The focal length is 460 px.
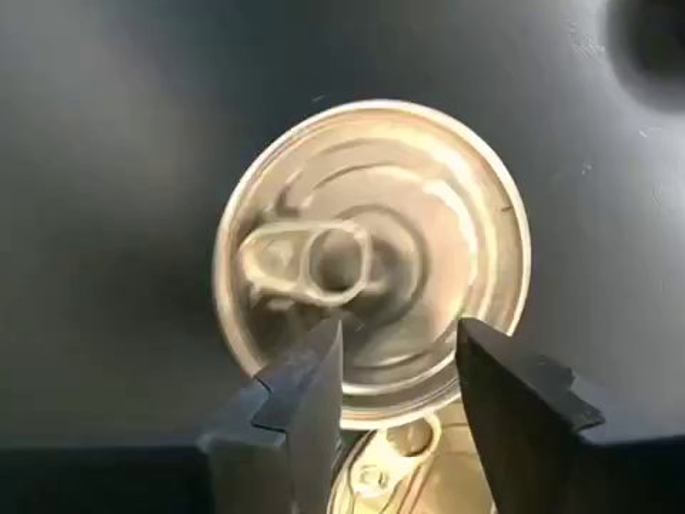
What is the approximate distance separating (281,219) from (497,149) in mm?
101

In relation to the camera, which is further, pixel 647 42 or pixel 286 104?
pixel 647 42

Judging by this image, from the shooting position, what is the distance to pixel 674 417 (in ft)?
0.701

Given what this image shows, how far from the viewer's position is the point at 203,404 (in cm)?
16.2

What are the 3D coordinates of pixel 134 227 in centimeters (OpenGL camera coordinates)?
(-6.7, 0.9, -15.1)

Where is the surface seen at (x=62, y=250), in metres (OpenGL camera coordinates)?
(-0.087, 0.002, -0.147)

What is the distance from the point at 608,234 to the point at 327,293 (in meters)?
0.142

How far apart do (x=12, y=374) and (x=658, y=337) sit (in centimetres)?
25.7

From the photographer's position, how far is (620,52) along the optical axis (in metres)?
0.188

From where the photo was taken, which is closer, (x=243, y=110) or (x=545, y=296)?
(x=243, y=110)

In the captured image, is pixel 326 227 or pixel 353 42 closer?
pixel 326 227

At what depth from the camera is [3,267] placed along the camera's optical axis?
144 millimetres

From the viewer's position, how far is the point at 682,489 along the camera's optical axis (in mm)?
40

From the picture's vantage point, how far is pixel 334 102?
16.2 cm

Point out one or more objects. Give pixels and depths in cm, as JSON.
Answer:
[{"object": "tin", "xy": [371, 257], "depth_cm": 12.5}]

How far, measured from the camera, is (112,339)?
0.502 feet

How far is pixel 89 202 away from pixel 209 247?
0.127ft

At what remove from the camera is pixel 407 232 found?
0.416 feet
